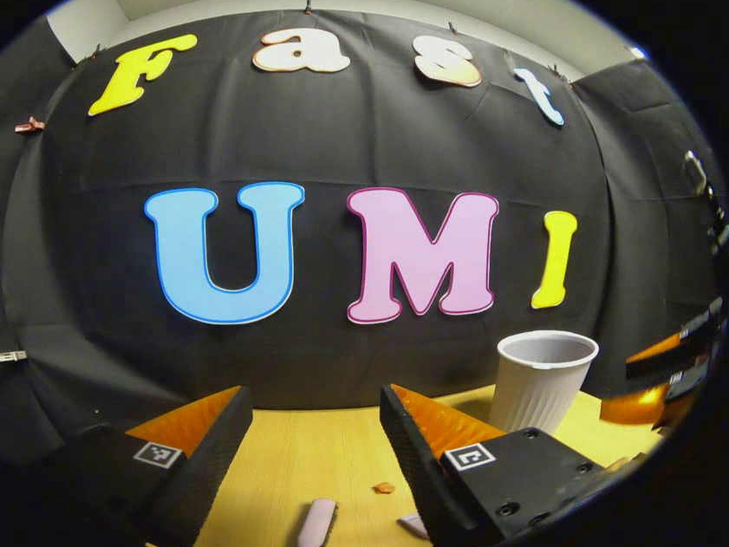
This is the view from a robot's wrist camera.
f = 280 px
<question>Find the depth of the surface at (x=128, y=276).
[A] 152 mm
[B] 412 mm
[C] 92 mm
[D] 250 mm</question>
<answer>[B] 412 mm</answer>
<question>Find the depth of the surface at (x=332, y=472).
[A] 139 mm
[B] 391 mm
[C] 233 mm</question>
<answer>[B] 391 mm</answer>
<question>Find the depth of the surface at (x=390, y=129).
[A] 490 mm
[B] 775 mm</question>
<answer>[A] 490 mm</answer>
